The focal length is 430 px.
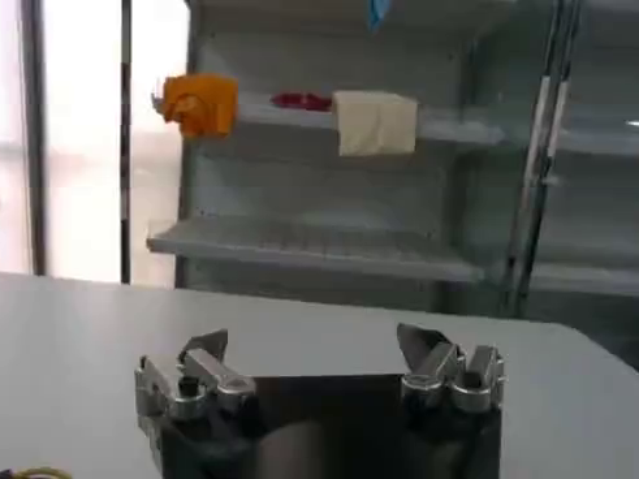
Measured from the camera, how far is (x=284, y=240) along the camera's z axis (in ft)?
4.125

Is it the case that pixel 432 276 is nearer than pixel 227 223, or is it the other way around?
pixel 432 276

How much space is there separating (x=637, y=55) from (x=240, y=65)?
112.7 centimetres

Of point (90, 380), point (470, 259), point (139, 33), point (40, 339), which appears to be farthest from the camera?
point (139, 33)

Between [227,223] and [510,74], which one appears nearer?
[510,74]

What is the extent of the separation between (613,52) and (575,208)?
52.4 centimetres

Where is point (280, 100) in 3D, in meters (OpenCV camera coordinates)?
(-0.111, -0.389, 1.215)

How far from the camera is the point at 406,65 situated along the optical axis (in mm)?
1437

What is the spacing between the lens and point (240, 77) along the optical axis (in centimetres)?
144.8

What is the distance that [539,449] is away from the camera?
0.335 metres

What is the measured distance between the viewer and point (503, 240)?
1.130 metres

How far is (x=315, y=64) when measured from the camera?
1.438 meters

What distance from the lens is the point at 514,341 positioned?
1.786 ft

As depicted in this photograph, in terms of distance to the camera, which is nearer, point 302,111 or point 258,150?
point 302,111

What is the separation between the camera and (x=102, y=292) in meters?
0.561

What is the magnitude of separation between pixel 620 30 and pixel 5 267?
230.5 centimetres

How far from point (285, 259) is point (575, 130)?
2.558 feet

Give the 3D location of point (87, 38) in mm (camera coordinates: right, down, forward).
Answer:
(-885, -766, 1616)

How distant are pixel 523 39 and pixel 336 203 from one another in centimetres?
71.3

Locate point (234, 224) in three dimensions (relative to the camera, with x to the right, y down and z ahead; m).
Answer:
(-0.273, -0.048, 1.381)

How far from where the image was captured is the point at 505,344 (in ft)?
1.744

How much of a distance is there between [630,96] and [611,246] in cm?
53.7

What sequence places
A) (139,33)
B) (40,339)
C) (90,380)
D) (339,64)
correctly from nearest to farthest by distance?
1. (90,380)
2. (40,339)
3. (339,64)
4. (139,33)
